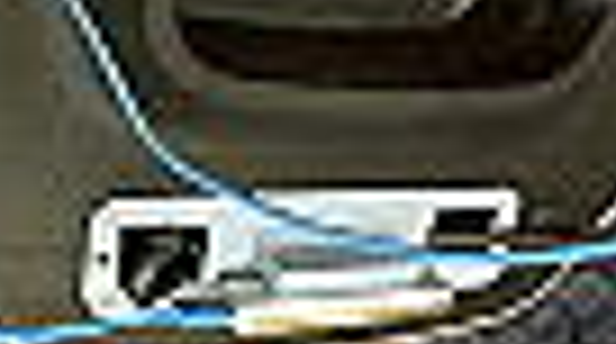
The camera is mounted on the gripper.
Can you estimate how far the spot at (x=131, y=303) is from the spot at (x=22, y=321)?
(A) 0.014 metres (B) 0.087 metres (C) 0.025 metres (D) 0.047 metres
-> (D) 0.047 metres
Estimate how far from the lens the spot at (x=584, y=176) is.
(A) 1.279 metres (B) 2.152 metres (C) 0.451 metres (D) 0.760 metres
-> (C) 0.451 metres
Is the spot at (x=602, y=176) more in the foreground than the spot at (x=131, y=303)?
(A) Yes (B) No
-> (B) No
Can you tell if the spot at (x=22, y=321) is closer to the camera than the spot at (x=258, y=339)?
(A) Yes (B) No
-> (A) Yes
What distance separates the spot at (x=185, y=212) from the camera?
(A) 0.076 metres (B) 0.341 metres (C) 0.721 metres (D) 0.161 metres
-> (B) 0.341 metres
